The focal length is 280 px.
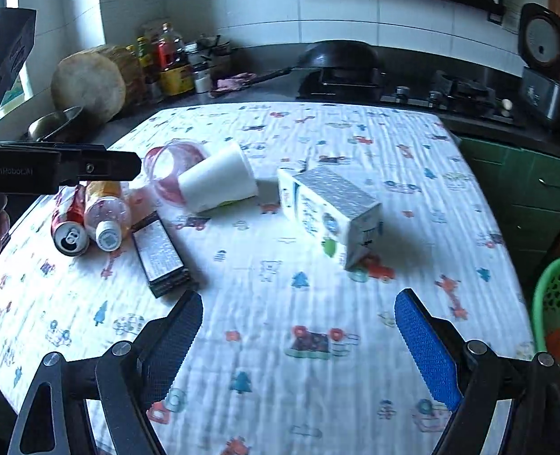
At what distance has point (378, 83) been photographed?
0.76 m

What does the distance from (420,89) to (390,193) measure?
0.72 metres

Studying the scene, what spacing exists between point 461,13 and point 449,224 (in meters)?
1.10

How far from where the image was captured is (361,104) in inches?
25.59

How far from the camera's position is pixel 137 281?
0.883 feet

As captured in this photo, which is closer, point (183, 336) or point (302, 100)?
point (183, 336)

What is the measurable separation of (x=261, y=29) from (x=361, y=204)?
3.728 feet

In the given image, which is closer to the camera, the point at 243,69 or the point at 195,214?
the point at 195,214

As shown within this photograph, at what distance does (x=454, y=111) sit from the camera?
63.3cm

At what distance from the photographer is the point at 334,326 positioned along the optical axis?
8.58 inches

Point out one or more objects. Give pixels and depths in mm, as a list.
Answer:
- black box [159,252]: 271 mm
- milk carton [333,210]: 230 mm
- white cup [219,179]: 313 mm
- bottle [106,212]: 277 mm
- printed tablecloth [298,295]: 245 mm
- can [70,235]: 282 mm

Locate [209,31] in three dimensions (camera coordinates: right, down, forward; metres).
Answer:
(-0.342, -0.902, 1.011)

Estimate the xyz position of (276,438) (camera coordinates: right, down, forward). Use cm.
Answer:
(-0.5, 15.0, 15.3)

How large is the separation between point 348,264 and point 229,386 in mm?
155

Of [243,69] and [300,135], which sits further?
[243,69]

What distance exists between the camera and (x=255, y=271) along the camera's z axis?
270mm

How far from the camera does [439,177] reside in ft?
1.19

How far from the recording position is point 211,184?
31.3 centimetres
